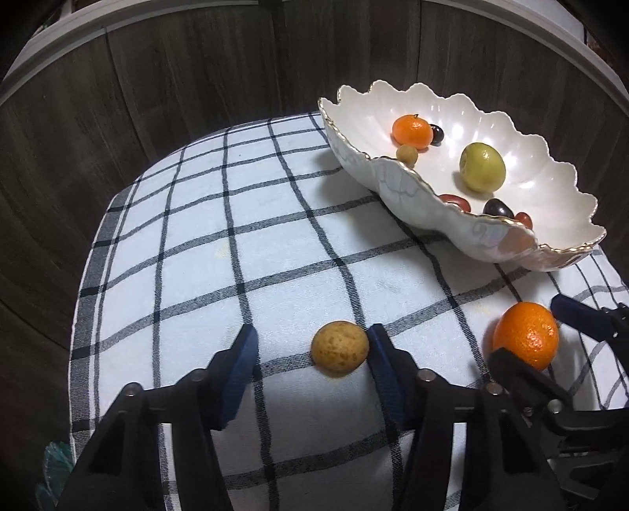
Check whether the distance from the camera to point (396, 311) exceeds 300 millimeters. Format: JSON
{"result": false}

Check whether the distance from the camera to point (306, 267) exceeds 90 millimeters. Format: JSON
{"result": true}

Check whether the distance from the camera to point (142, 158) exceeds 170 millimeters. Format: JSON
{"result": true}

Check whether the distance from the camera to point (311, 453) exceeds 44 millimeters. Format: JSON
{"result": true}

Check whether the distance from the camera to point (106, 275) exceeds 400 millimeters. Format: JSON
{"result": false}

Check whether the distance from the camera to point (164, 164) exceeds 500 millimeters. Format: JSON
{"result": false}

